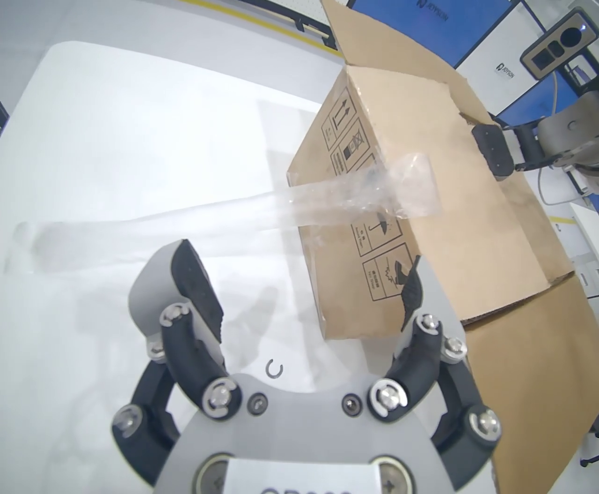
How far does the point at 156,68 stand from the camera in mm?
304

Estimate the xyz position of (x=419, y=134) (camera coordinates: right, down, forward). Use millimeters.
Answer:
(96, -96, 186)

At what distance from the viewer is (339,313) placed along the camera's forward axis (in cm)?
23.0

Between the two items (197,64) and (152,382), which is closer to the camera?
(152,382)

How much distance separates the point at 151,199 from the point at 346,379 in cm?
29.9

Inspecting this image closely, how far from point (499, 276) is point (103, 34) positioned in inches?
74.11

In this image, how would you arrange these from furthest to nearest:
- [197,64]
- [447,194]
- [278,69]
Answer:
[278,69], [197,64], [447,194]

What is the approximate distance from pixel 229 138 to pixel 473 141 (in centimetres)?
29.6

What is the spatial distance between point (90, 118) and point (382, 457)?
1.270 ft

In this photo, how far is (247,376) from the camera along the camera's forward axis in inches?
2.40

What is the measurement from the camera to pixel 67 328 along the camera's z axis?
173 millimetres

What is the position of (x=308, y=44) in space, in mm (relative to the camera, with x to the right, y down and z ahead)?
(21, -1737, 1832)

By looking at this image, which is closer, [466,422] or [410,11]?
[466,422]

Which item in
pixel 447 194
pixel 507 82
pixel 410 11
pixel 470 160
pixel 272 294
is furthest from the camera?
pixel 507 82

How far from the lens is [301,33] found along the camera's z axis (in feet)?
5.974

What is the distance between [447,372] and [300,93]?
1846 mm

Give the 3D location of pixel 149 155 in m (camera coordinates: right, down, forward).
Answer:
(-0.186, -0.109, 0.256)

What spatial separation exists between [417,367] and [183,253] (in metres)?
0.094

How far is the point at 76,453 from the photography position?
147mm

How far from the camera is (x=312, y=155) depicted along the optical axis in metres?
0.259

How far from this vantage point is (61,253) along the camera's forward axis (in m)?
0.189

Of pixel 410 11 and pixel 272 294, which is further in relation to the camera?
pixel 410 11

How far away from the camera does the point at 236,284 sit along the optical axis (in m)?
0.246
